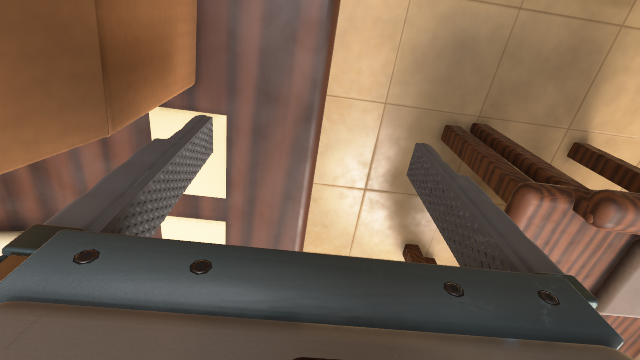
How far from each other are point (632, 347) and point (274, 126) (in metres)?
1.208

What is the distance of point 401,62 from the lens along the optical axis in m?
1.001

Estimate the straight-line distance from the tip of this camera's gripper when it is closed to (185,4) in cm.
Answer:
14.0

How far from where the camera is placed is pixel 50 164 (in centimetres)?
31.5

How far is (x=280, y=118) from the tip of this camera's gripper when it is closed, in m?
0.104

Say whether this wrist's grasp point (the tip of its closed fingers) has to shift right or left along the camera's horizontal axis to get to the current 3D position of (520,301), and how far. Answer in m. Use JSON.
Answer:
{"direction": "right", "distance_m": 0.051}

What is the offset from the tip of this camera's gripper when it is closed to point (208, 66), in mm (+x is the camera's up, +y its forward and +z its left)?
(77, 69, 93)

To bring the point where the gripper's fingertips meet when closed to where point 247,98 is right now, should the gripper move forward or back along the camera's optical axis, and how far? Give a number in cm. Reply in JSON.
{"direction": "forward", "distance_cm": 8.2}

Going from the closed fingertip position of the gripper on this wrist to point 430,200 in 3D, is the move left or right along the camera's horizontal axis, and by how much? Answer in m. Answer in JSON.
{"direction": "right", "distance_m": 0.064}

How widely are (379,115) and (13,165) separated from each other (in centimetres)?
103.4

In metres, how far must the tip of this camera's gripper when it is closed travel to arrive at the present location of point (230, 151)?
0.135

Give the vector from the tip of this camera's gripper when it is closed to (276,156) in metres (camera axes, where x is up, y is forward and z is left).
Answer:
(0.002, 0.109, 0.040)

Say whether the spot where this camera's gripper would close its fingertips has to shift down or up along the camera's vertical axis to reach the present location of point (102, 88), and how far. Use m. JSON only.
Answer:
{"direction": "up", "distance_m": 0.020}

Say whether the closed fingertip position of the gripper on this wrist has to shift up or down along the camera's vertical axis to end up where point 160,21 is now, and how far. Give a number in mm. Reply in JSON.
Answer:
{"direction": "up", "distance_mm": 75}

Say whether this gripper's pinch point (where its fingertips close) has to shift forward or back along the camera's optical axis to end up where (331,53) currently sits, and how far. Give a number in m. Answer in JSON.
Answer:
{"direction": "forward", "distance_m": 0.072}

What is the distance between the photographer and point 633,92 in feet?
3.487

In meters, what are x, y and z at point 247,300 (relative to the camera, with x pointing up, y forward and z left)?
(-0.024, 0.064, 0.015)

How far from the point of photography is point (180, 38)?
0.749ft

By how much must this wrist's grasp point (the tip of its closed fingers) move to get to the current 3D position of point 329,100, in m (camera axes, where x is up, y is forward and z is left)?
(0.241, 0.844, -0.035)

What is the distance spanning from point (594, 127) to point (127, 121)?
1.432 m
